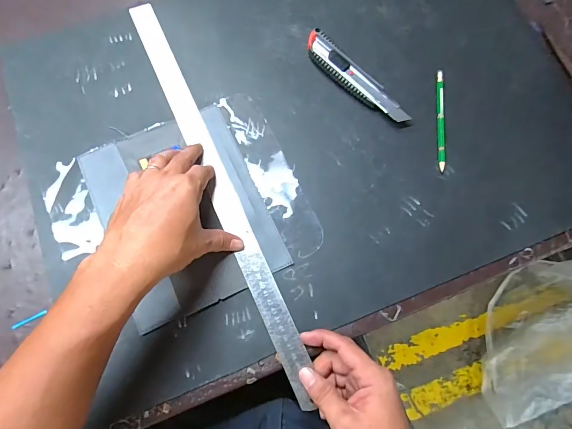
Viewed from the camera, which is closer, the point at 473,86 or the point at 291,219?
the point at 291,219

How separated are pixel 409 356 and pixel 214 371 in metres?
0.92

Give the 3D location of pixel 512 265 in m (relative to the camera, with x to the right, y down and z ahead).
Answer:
(0.257, 0.057, 0.405)

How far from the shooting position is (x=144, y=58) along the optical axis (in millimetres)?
457

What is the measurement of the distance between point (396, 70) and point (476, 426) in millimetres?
1108

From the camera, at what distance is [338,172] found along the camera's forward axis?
425 millimetres

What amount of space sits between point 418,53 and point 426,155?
0.502 feet

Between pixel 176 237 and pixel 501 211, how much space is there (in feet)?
1.20

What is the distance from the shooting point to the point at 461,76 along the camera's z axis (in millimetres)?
464

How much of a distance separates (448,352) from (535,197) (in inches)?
33.86

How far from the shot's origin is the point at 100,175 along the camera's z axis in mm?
414

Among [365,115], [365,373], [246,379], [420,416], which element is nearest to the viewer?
[365,373]

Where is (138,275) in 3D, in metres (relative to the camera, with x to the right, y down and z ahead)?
(-0.114, 0.047, 0.276)

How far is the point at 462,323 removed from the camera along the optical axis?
1.14m

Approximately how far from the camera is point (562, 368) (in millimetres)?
1014

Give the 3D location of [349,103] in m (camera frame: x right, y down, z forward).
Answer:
(0.080, -0.140, 0.452)

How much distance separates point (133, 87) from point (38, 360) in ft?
1.08

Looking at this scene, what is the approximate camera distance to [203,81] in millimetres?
454

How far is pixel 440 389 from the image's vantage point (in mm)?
1095

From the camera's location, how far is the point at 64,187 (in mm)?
410

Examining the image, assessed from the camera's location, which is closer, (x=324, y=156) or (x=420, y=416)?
(x=324, y=156)

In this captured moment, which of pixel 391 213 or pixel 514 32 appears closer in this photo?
pixel 391 213

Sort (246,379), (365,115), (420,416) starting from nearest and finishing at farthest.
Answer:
(246,379)
(365,115)
(420,416)
